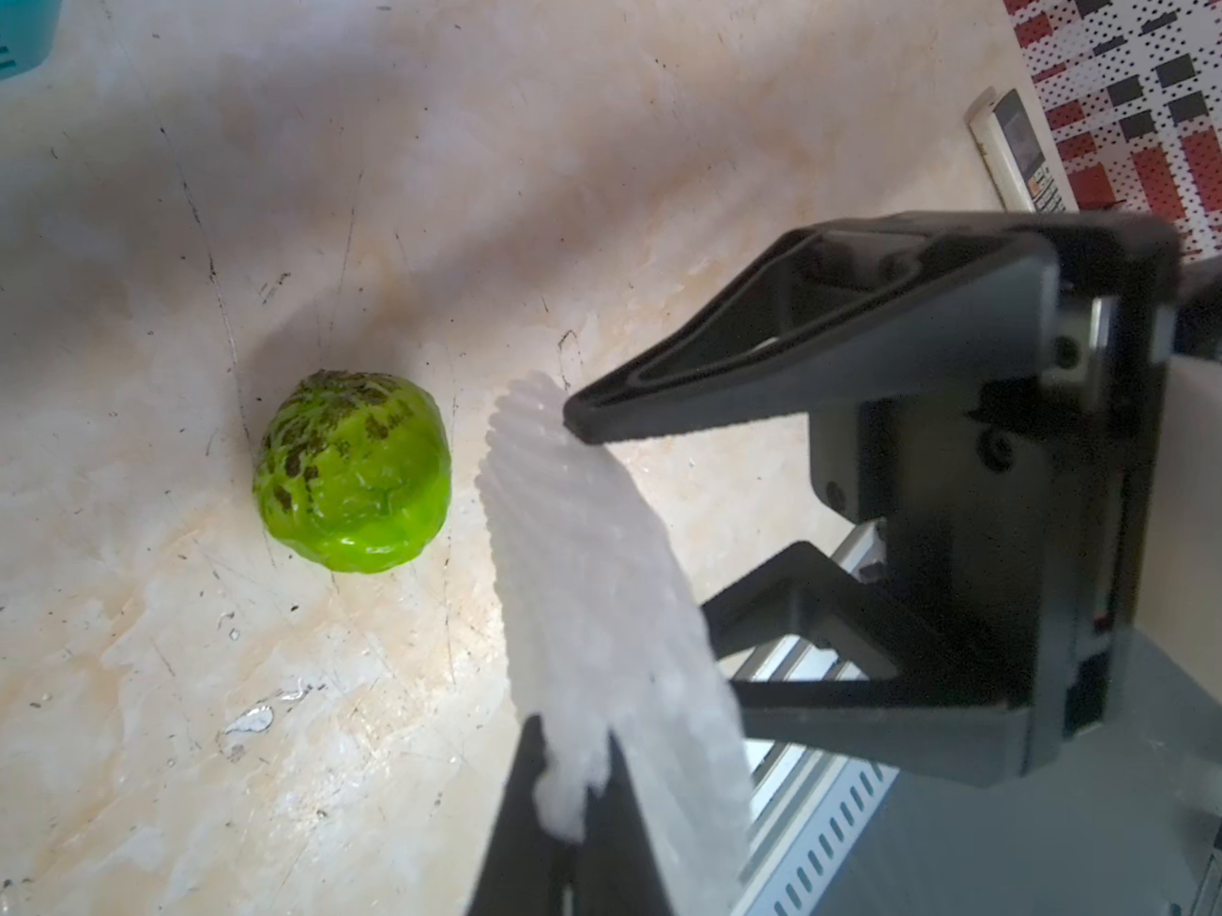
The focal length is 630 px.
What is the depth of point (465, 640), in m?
0.286
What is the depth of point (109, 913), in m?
0.223
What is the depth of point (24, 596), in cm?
21.8
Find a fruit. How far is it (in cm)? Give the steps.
Location: (357, 465)
Opposite edges: (257, 466), (449, 478)
Size in the image = sqrt((449 - 257)^2 + (478 - 466)^2) = 192 px
True size: about 6.3 cm
Depth = focal length * true size / size in the image = 630 * 6.3 / 192 = 20.7 cm
